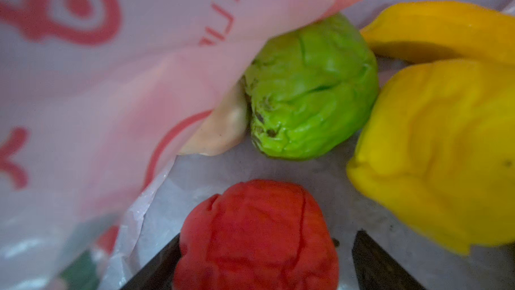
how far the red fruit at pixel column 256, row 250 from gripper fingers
About 1.7 cm.
